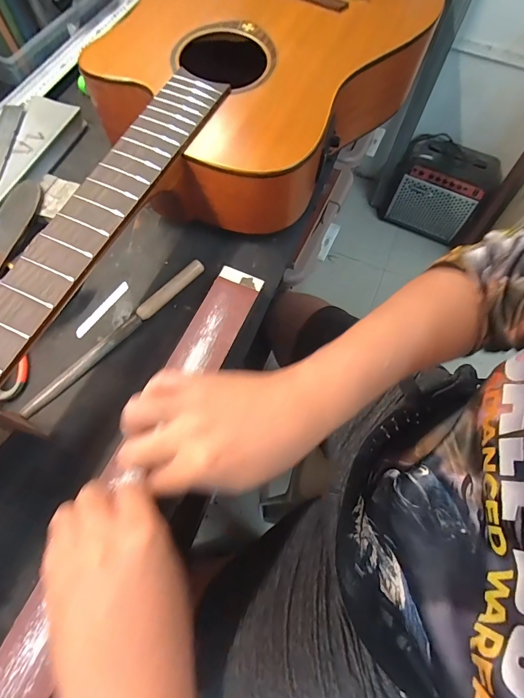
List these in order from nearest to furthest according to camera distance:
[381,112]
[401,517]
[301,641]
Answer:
[401,517], [301,641], [381,112]

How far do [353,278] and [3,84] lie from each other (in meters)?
1.124

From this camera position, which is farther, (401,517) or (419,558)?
(401,517)

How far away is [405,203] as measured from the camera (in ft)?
4.399

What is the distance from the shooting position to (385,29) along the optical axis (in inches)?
18.93

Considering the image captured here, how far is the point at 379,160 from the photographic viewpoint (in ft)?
4.633

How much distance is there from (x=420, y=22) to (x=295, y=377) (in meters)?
0.574

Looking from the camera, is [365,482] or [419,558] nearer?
[419,558]

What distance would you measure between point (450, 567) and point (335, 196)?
0.901 metres

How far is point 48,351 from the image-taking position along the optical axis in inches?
14.84

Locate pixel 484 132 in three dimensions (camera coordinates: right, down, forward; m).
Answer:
(0.821, -0.802, 1.304)

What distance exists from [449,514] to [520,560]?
0.064 metres

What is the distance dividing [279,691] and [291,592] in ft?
0.332

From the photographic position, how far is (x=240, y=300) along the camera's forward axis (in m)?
0.385

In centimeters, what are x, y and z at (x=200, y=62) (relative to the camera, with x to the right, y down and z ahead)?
(-9.0, -41.6, 51.2)

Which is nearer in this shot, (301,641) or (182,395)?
(182,395)

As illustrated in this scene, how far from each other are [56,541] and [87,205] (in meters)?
0.266

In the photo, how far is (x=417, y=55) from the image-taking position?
503mm

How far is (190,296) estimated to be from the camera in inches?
16.28

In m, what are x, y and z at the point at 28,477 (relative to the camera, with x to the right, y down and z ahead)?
(-0.219, 0.120, 0.331)

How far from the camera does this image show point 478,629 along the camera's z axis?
0.235 m

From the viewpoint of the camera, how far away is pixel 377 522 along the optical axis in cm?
35.6

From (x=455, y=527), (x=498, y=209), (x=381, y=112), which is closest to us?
(x=455, y=527)
